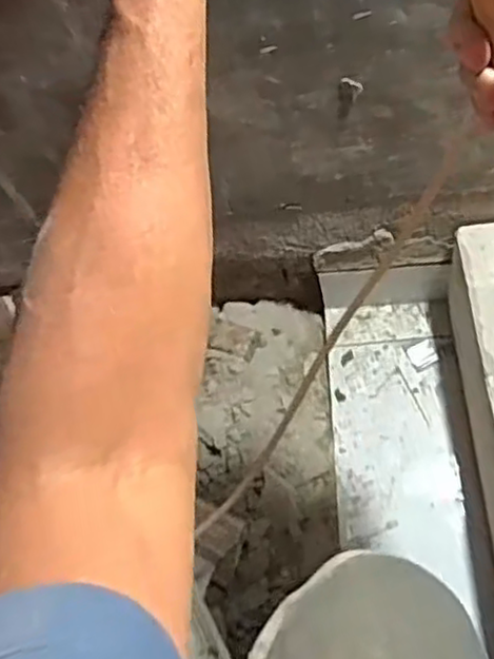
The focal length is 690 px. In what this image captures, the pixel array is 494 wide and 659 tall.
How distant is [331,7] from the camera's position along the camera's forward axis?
47.6 cm

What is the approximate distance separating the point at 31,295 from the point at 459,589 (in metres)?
0.67

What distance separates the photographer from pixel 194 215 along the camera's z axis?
1.037 ft

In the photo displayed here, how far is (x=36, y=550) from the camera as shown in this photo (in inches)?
11.04

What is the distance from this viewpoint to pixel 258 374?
0.97 meters

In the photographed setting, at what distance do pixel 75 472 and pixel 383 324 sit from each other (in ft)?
2.29

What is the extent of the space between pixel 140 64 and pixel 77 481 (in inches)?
6.72

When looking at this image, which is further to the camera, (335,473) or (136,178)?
(335,473)

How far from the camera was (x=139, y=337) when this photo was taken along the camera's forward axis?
304 mm

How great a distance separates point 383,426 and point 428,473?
0.07m

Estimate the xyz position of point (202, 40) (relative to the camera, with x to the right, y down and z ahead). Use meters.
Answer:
(-0.022, -0.137, 0.315)

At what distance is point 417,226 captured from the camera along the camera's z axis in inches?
30.24

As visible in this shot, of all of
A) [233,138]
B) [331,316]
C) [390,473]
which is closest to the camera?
[233,138]

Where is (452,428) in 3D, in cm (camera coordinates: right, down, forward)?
(25.5, 11.6, 87.5)

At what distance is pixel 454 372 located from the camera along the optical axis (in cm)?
89.9

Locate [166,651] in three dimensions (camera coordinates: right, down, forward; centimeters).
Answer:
(-2.3, 10.1, 26.8)

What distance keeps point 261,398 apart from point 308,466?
112mm

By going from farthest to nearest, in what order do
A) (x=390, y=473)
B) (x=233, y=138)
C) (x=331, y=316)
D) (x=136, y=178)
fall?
(x=331, y=316) → (x=390, y=473) → (x=233, y=138) → (x=136, y=178)

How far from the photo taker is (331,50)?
20.30 inches

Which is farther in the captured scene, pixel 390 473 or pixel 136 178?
pixel 390 473

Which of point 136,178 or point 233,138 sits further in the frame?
point 233,138

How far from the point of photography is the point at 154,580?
0.28m

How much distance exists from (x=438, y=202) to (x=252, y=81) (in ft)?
0.91
